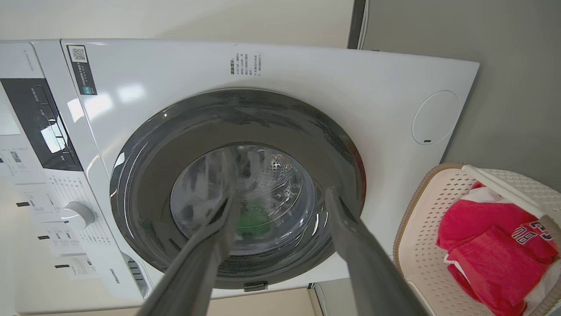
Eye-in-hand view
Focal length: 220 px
Estimate the depth separation of the surface at (x=297, y=25) relative to the surface at (x=142, y=97). Measure in mm. A rough figure will do. Reply in plain English.
=> Around 290 mm, I think.
Is the distance from the camera to the surface at (x=60, y=155) smaller than the distance from the camera to the surface at (x=55, y=52)? (yes/no)
=> No
Judging by depth only, is the surface at (x=125, y=115) nearer to the viewer than the surface at (x=295, y=231)? (yes/no)
=> Yes
Quick one: depth of the surface at (x=184, y=87)? Measure in mm. A rough figure will do. Reply in plain English.
=> Around 325 mm.
